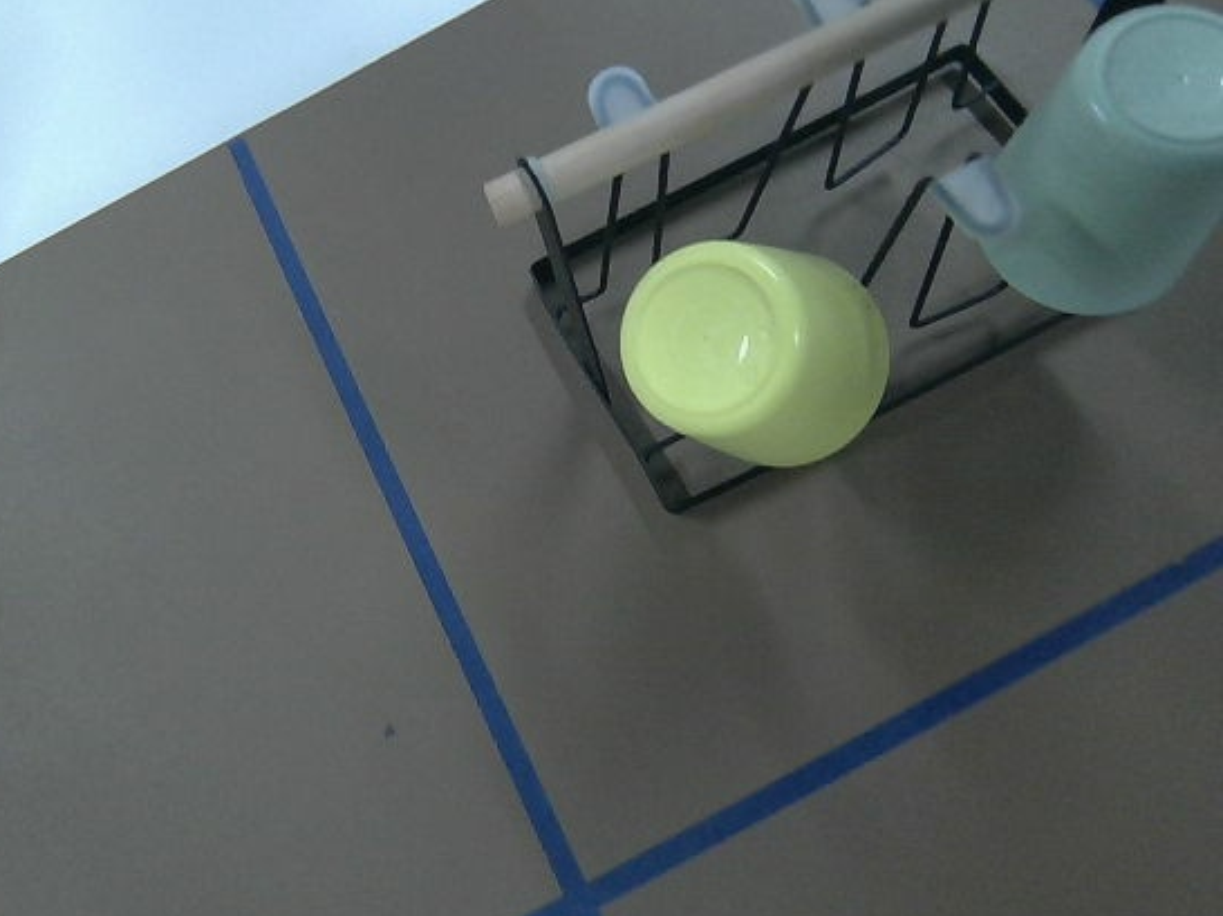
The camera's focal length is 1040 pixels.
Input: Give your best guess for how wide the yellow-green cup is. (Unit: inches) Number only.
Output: 2.6
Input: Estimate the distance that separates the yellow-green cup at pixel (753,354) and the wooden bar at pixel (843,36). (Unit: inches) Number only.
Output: 3.9
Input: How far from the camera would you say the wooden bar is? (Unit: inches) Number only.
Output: 12.1
